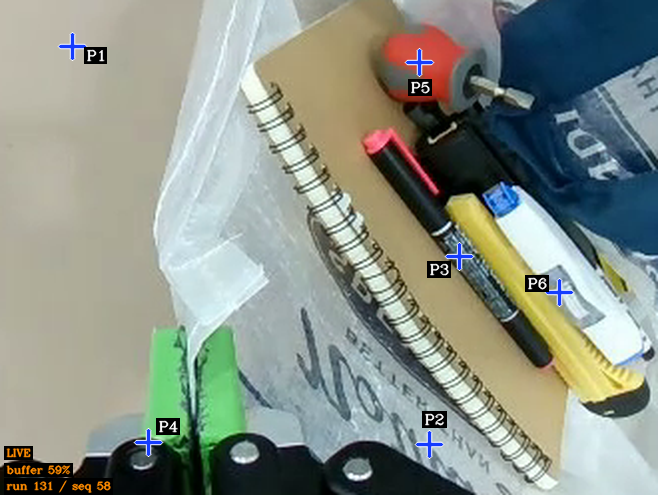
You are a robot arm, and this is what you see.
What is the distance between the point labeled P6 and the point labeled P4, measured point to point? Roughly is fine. 0.21 m
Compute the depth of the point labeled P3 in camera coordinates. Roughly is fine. 0.27 m
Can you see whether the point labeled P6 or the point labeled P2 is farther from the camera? the point labeled P6
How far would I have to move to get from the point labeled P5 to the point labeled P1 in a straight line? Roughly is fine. 0.17 m
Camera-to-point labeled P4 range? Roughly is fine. 0.11 m
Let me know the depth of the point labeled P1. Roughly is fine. 0.32 m
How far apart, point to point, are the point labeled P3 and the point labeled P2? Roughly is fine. 0.07 m
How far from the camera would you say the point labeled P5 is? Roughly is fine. 0.27 m
